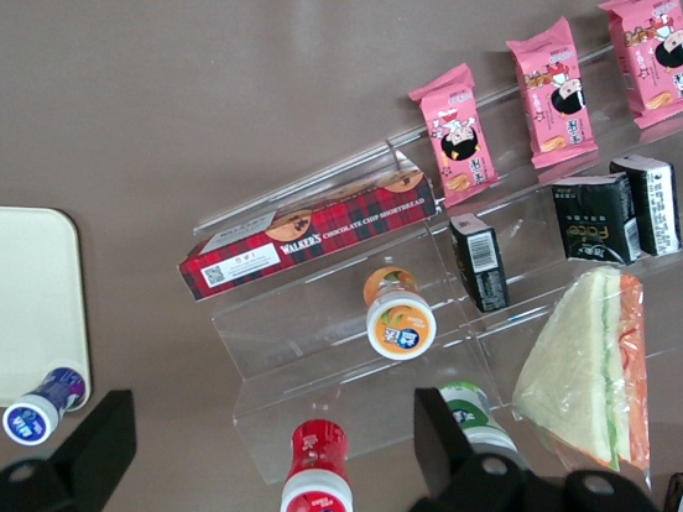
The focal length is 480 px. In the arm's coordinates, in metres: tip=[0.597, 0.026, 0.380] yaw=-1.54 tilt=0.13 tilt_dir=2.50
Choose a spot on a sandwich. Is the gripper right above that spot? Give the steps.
Sandwich: pixel (594, 365)
Going straight down, the gripper lands at: (324, 218)
Error right in the picture ≈ 0.194 m
Error up in the picture ≈ -0.084 m
Picture right, in the arm's axes = (cos(yaw), sin(yaw)) = (cos(-1.54), sin(-1.54)) = (0.031, -1.000)
Picture up, in the arm's axes = (-sin(yaw), cos(yaw)) = (1.000, 0.031)
Move = error right × picture right + error up × picture up = 0.194 × (0.031, -1.000) + (-0.084) × (1.000, 0.031) = (-0.078, -0.197) m
Goal = tip + move = (0.597, 0.026) + (-0.078, -0.197) = (0.519, -0.171) m
Length of the move = √((-0.078)² + (-0.197)²) = 0.212 m
Lined up (within 0.02 m)? 0.212 ≥ 0.02, so no
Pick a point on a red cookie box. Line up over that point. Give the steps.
Red cookie box: pixel (303, 243)
Going straight down, the gripper lands at: (324, 218)
Error right in the picture ≈ -0.019 m
Error up in the picture ≈ -0.022 m
Picture right, in the arm's axes = (cos(yaw), sin(yaw)) = (cos(-1.54), sin(-1.54)) = (0.031, -1.000)
Picture up, in the arm's axes = (-sin(yaw), cos(yaw)) = (1.000, 0.031)
Move = error right × picture right + error up × picture up = -0.019 × (0.031, -1.000) + (-0.022) × (1.000, 0.031) = (-0.023, 0.018) m
Goal = tip + move = (0.597, 0.026) + (-0.023, 0.018) = (0.574, 0.044) m
Length of the move = √((-0.023)² + 0.018²) = 0.029 m
Lined up already (within 0.02 m)? 0.029 ≥ 0.02, so no
